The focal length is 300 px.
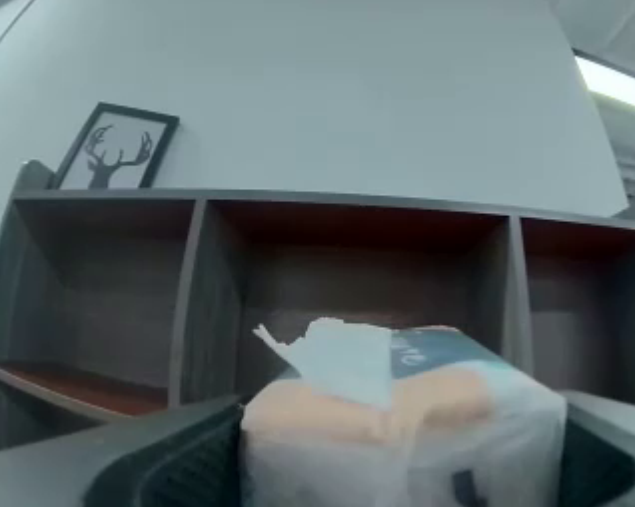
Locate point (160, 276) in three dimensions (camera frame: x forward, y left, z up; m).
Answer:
(0.406, 0.213, -0.031)

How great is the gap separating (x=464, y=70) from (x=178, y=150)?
54.8 cm

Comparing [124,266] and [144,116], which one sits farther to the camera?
[144,116]

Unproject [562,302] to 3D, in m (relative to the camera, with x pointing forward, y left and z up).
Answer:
(0.338, -0.345, -0.076)

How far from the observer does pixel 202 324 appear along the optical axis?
11.53 inches

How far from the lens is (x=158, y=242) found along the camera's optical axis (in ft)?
1.342

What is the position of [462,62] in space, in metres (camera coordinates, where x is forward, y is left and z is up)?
(0.493, -0.274, 0.391)

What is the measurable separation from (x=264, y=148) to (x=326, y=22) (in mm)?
353

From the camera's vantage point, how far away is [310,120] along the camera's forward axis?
0.480m

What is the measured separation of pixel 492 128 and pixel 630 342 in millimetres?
423

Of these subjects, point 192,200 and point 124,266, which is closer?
point 192,200

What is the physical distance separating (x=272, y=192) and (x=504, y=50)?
2.058 ft

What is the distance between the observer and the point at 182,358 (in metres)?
0.253

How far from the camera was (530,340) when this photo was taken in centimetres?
21.8

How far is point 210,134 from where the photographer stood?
1.618ft

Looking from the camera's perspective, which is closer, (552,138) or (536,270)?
(536,270)

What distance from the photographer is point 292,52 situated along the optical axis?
0.537m

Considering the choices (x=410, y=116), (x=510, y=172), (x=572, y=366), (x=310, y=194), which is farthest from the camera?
(x=410, y=116)

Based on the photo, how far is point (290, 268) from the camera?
0.401 meters

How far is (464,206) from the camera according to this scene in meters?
0.265

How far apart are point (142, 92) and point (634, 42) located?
98.26 inches

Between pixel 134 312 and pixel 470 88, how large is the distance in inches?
26.10

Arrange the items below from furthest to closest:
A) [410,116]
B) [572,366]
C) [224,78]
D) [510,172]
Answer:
[224,78] > [410,116] > [510,172] > [572,366]
